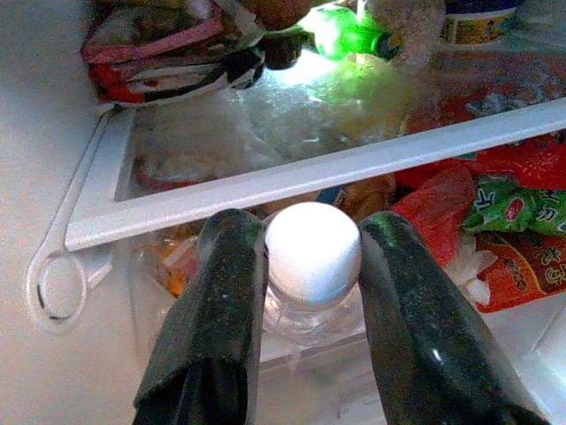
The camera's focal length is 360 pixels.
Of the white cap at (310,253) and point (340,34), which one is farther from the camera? Point (340,34).
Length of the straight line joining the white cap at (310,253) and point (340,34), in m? 0.422 m.
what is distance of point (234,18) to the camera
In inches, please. 15.9 in.
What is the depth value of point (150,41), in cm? 38.7 cm.
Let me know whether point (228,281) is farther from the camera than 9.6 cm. No.
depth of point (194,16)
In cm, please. 41.1 cm.
